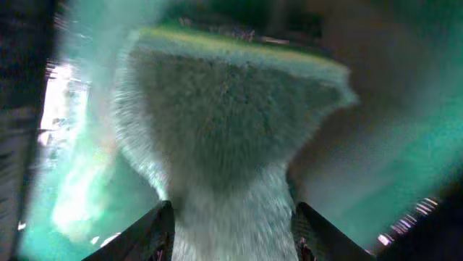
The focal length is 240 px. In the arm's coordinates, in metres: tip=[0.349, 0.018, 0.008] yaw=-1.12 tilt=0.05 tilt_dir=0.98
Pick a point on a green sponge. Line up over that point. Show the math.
Green sponge: pixel (218, 124)
Spot straight below the gripper: (231, 203)
Error right in the picture ≈ -0.006 m
Error up in the picture ≈ 0.034 m
Picture right, in the arm's axes = (cos(yaw), sin(yaw)) = (cos(-1.12), sin(-1.12)) = (0.436, -0.900)
Picture up, in the arm's axes = (-sin(yaw), cos(yaw)) = (0.900, 0.436)
Move = error right · picture right + error up · picture up = -0.006 · (0.436, -0.900) + 0.034 · (0.900, 0.436) = (0.028, 0.020) m
Target = tip + move = (0.349, 0.018) + (0.028, 0.020) = (0.377, 0.038) m
Distance to move = √(0.028² + 0.020²) = 0.034 m
Lined up to begin with (within 0.02 m)? 0.034 ≥ 0.02, so no
